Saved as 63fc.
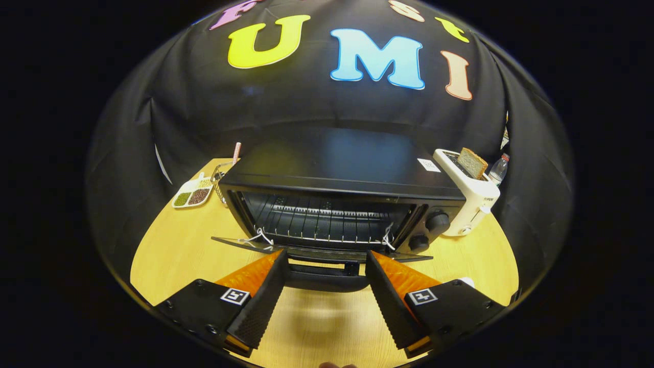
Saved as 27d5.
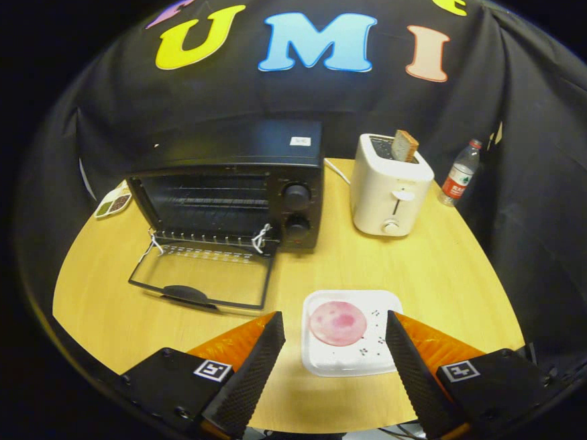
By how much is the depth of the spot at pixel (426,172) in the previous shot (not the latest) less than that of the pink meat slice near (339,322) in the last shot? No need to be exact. 67mm
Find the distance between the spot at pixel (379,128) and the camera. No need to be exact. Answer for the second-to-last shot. 596mm
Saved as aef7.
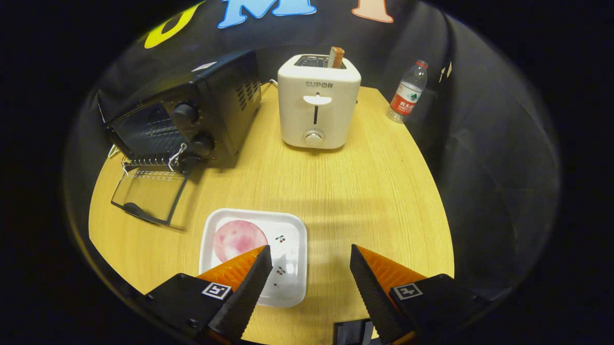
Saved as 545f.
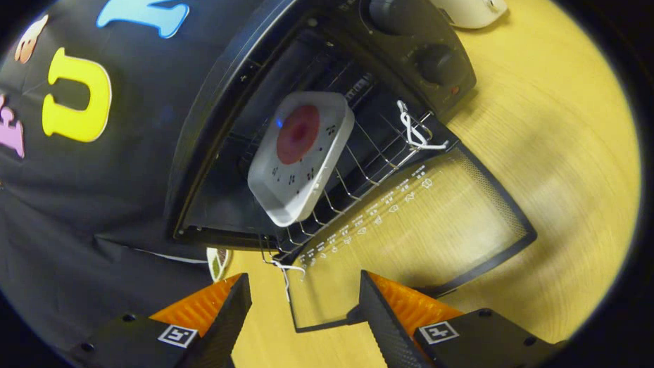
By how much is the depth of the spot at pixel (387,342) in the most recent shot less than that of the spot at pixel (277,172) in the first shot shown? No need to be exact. 116mm
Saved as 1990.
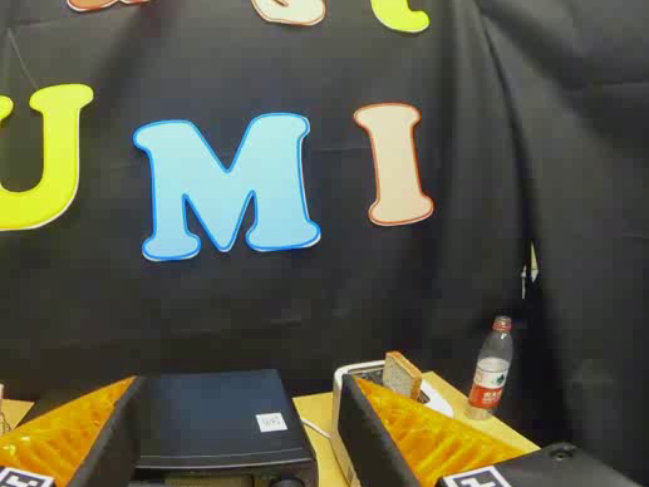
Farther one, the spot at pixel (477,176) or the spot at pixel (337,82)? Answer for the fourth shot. the spot at pixel (337,82)
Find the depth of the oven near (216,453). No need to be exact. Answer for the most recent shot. 350mm
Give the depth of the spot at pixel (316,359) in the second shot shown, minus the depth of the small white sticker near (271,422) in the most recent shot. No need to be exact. -185mm
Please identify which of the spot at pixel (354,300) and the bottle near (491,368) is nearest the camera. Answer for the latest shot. the bottle near (491,368)
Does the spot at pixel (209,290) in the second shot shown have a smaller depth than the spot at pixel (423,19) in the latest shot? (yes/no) yes
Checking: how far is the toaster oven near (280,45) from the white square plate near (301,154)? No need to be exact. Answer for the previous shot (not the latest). 143mm
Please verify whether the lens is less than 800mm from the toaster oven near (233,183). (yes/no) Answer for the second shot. yes
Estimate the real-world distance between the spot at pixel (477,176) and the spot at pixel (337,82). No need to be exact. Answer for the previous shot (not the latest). 217mm
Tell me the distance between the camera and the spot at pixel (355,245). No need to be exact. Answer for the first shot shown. 274mm
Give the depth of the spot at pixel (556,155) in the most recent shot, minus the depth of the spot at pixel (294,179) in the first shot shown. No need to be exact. 705mm
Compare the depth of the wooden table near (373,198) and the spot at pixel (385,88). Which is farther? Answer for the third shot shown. the spot at pixel (385,88)
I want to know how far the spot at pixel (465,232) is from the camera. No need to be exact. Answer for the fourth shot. 171mm
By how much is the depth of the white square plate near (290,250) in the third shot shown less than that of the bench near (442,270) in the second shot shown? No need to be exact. 134mm
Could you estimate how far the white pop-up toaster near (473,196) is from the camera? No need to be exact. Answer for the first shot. 251mm
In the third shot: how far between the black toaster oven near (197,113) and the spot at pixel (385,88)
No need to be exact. 748mm
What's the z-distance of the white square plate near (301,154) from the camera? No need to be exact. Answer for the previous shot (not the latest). 234mm
